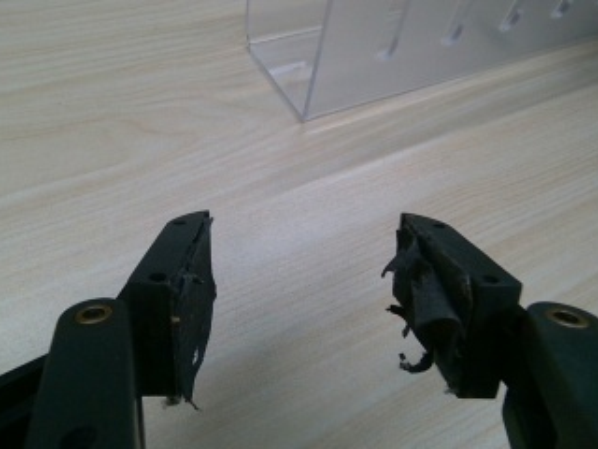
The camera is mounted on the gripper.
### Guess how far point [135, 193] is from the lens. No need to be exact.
6in

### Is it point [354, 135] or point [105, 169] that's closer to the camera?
point [105, 169]

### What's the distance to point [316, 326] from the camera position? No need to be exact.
6in

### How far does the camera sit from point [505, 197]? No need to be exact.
8in

